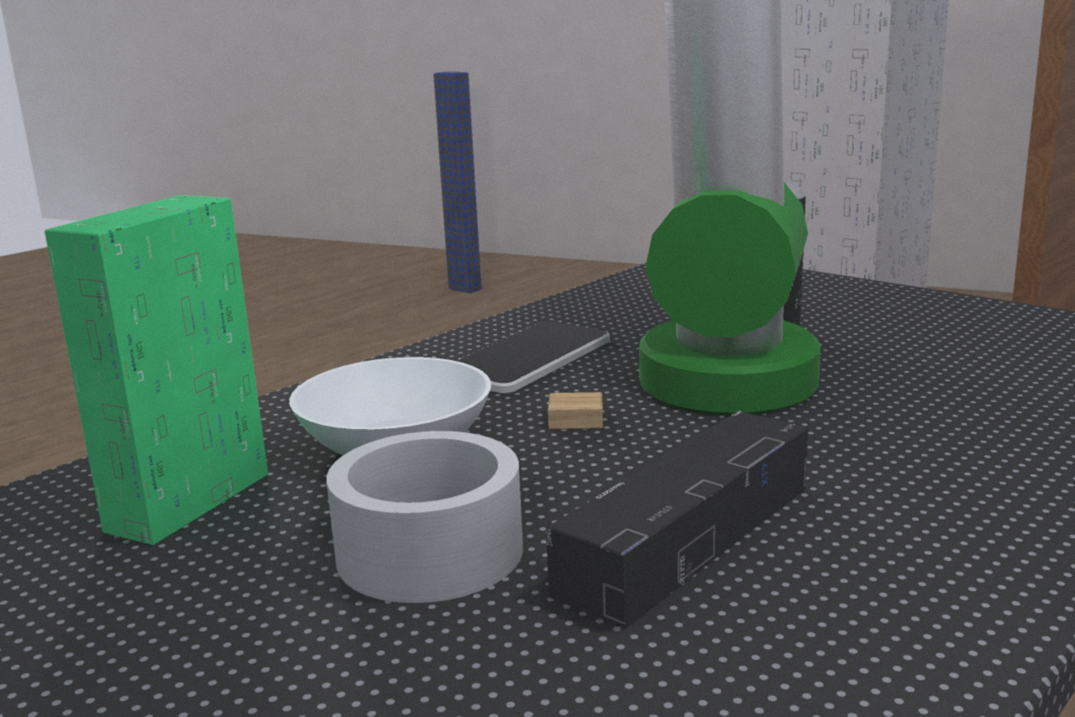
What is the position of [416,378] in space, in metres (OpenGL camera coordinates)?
(-0.082, -0.013, -0.740)

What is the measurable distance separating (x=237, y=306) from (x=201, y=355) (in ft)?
0.125

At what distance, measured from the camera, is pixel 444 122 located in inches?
149.24

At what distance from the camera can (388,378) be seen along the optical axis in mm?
741

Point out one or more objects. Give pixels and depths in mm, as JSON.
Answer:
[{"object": "block", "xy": [575, 410], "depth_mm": 705}, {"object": "box", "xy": [159, 361], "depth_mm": 572}]

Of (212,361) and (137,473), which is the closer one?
(137,473)

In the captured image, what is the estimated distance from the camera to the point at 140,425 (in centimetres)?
56.5

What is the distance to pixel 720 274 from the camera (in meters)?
0.698

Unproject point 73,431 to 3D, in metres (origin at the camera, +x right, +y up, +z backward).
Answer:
(-1.217, -0.190, -2.841)

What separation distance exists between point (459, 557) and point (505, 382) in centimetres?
27.3

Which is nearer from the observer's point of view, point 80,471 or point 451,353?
point 80,471

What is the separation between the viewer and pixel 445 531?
508mm

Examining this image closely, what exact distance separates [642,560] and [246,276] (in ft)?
13.253

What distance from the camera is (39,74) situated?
5.366 metres

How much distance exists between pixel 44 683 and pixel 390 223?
170.44 inches

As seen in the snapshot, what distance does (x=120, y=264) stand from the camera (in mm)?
541

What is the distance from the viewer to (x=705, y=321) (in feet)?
2.335

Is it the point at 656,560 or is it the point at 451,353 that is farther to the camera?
the point at 451,353
